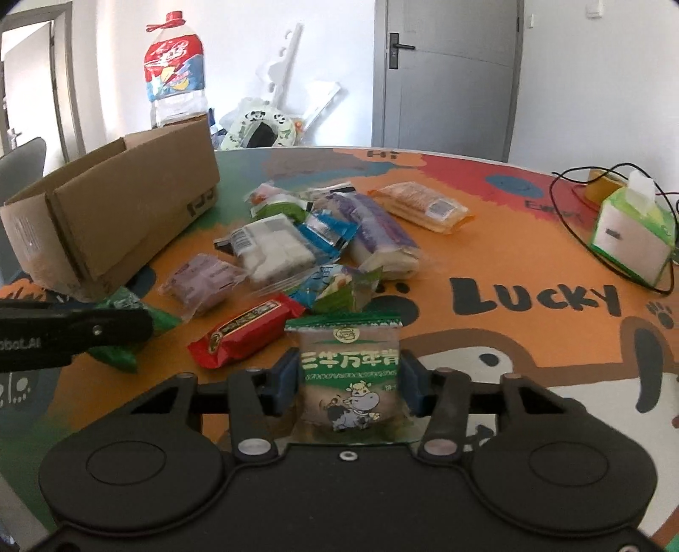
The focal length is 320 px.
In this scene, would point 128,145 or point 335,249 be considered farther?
point 128,145

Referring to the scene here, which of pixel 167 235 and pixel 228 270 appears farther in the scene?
pixel 167 235

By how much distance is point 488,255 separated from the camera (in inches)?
10.39

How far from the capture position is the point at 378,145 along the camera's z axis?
186.2 cm

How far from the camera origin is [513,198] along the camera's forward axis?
14.89 inches

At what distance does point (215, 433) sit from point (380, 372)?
8.9 centimetres

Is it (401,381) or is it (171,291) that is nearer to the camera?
(401,381)

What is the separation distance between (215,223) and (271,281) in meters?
0.144

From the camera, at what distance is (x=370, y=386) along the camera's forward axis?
0.399 ft

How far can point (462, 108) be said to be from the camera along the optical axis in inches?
64.59

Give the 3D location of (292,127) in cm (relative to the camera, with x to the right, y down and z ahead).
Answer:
(-30.4, -82.1, 155.6)

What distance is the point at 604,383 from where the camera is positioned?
14.9 centimetres

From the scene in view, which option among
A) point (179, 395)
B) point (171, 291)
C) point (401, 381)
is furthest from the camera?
point (171, 291)

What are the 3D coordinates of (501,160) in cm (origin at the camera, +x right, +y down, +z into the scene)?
(99.6, -77.6, 178.5)

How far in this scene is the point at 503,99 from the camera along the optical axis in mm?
1548

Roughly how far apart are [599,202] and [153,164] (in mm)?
610

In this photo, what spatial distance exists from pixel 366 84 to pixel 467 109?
2.065 feet

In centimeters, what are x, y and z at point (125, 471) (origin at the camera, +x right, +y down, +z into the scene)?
(-4.2, 3.6, 4.0)

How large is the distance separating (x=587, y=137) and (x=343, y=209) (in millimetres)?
1222

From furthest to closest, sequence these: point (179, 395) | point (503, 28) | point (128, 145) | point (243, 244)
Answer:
point (503, 28) → point (128, 145) → point (243, 244) → point (179, 395)

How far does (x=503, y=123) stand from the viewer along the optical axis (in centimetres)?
164.2

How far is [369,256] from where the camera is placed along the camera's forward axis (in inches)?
8.54

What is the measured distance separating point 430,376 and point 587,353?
15.7 cm
